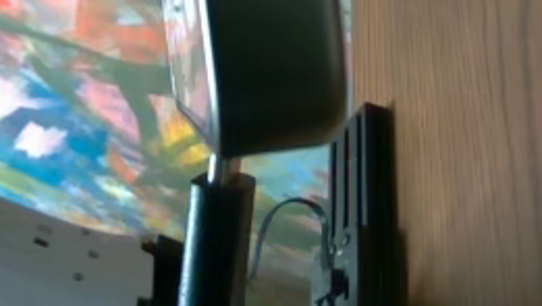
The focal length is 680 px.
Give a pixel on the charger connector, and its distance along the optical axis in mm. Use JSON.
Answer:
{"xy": [210, 271], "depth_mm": 79}

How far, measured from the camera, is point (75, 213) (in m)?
1.57

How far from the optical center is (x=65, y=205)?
1533 millimetres

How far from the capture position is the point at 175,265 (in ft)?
1.26

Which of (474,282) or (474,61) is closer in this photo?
(474,282)

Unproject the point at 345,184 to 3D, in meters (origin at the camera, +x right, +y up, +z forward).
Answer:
(0.054, -0.023, 0.517)

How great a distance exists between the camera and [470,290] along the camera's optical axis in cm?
38.2

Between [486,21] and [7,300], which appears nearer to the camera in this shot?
[7,300]

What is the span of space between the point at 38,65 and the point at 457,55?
85.4cm

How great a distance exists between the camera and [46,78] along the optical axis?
1.15 m

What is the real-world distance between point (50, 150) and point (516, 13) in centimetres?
111.6

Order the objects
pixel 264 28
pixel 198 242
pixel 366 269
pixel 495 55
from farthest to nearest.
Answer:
pixel 366 269
pixel 495 55
pixel 198 242
pixel 264 28

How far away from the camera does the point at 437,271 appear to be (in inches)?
16.39

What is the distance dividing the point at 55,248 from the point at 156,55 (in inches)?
29.86

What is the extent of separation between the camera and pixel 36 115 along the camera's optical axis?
49.30 inches

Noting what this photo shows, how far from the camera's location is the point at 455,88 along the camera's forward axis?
0.45 metres

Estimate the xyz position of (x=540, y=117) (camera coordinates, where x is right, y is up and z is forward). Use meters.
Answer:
(0.136, 0.018, 0.363)

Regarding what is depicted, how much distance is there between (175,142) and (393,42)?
787mm
